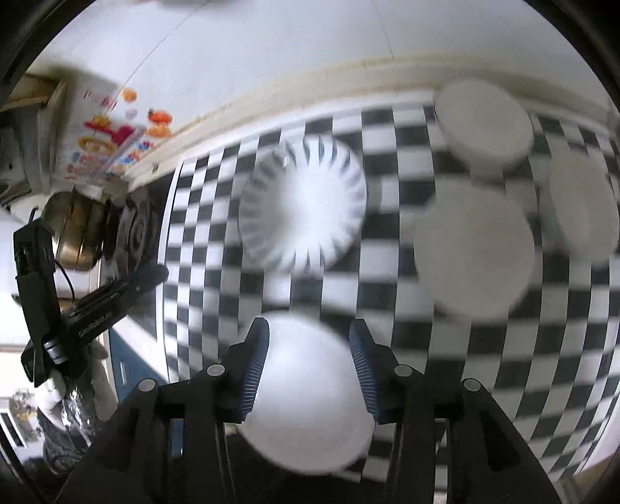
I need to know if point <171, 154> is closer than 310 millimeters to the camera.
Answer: Nope
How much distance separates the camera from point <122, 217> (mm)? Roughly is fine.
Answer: 521 millimeters
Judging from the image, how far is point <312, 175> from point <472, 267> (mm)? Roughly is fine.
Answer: 217 millimeters
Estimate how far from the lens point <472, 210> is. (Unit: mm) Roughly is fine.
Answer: 159 millimeters
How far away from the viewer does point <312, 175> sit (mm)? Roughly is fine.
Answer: 292 millimeters
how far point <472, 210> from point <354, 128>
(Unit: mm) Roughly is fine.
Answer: 188 millimeters
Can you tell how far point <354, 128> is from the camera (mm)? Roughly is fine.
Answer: 271 millimeters
